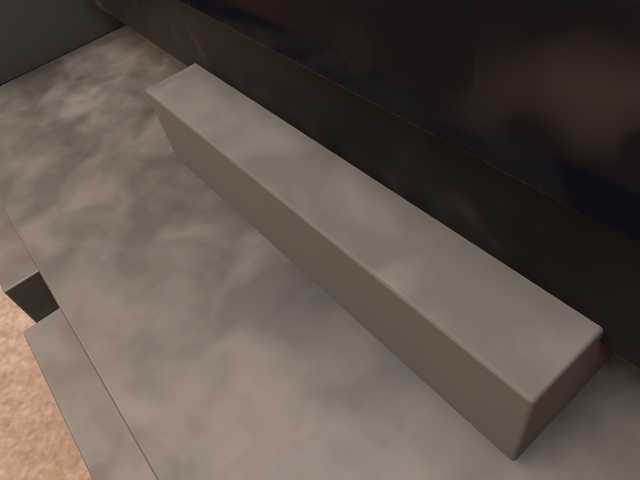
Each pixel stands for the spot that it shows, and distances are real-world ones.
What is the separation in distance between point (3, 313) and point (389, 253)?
3.728 ft

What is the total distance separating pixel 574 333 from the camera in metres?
0.19

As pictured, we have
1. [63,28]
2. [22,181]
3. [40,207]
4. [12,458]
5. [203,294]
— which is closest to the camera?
[203,294]

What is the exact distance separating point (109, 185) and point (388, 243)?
0.807ft

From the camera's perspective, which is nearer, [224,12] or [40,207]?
[224,12]

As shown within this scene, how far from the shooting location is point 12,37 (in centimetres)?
50.3

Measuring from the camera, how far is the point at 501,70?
13.7 centimetres

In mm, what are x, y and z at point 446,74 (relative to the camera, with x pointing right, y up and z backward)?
(37, 49, -154)

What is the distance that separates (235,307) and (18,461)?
819 mm

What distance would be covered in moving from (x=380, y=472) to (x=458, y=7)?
18.2 centimetres

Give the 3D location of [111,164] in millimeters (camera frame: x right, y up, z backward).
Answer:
(-160, 58, -402)

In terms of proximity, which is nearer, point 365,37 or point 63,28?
point 365,37

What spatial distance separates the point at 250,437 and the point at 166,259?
0.13m

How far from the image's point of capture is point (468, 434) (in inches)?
8.98

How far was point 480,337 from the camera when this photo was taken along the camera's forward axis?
191 mm

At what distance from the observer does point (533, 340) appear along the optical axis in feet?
0.61

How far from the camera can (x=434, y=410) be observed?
0.779 ft

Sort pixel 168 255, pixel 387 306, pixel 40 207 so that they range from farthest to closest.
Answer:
pixel 40 207 → pixel 168 255 → pixel 387 306

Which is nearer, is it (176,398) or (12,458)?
(176,398)

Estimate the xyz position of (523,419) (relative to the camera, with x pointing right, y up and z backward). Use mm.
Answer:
(72, -64, -186)

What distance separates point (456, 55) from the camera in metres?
0.15

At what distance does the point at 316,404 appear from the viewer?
248 millimetres

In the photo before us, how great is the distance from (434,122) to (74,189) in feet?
1.01
